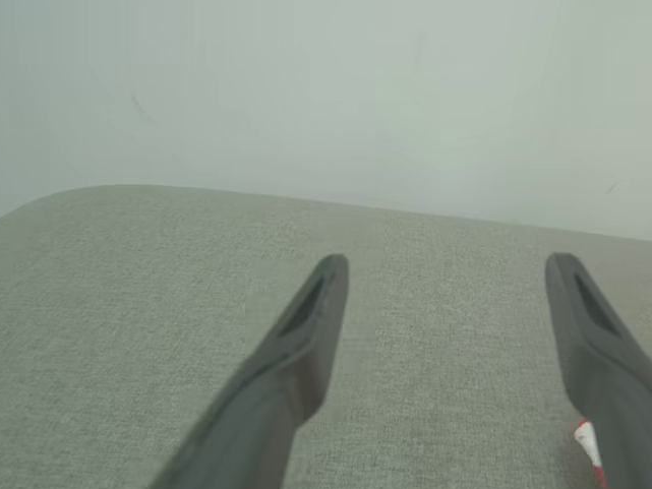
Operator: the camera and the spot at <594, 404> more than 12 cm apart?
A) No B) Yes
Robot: A
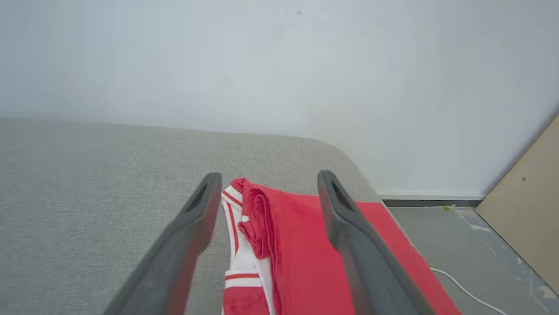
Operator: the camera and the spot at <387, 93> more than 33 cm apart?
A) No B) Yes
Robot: B
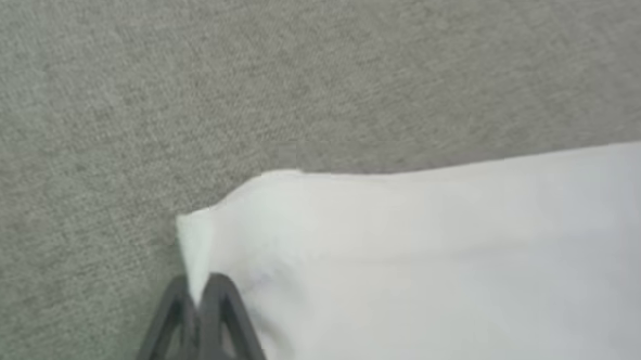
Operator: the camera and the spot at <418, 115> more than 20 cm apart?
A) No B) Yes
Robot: A
